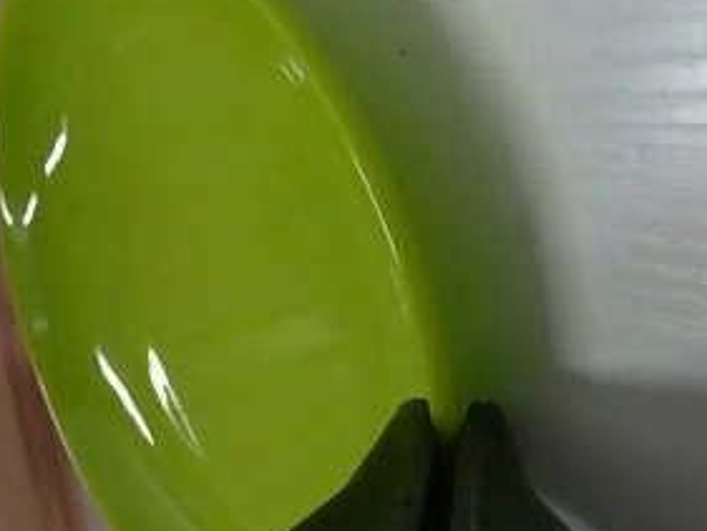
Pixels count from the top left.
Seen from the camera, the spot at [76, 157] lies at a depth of 22.8 cm.
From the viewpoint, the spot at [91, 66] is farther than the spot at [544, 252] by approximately 7.9 cm.
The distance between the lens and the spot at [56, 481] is 32.4 cm.
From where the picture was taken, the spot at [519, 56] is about 12.6 cm away.
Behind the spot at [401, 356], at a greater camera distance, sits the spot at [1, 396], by 15.3 cm.
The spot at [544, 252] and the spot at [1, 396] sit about 22.5 cm from each other.
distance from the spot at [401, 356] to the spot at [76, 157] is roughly 10.5 cm
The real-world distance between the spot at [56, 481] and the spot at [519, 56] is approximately 24.8 cm.
